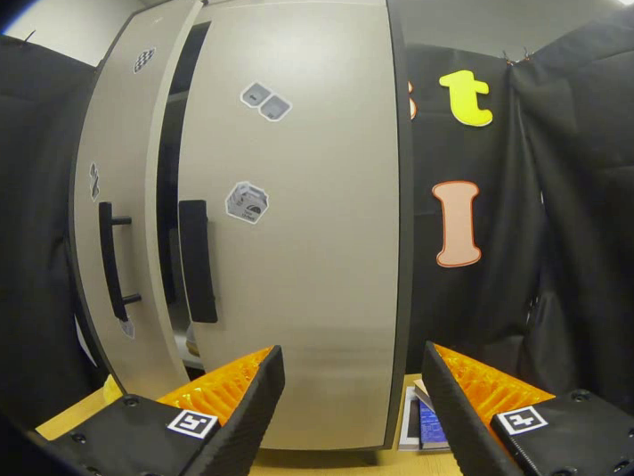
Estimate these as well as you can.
Find the distance between the surface at x=409, y=263 and the surface at x=386, y=274.
Answer: 1.2 inches
How far is the surface at x=350, y=88 from me, looking through this camera?
Answer: 10.9 inches
Estimate the distance between the camera and the surface at x=362, y=397.
Answer: 12.8 inches
The surface at x=256, y=77 is how far from the surface at x=345, y=322?
Answer: 13.0 inches
What's the distance from my viewpoint to the surface at x=345, y=322?
Answer: 12.2 inches
